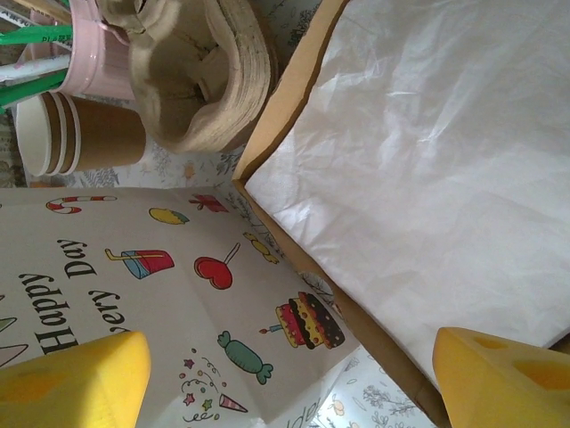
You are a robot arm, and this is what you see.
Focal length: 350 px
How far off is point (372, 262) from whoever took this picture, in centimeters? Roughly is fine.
23
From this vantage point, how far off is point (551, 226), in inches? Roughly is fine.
7
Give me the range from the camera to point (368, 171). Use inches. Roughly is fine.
9
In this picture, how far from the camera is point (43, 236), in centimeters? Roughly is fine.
20
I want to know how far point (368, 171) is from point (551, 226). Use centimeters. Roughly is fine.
10
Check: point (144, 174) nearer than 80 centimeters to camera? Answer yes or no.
Yes.
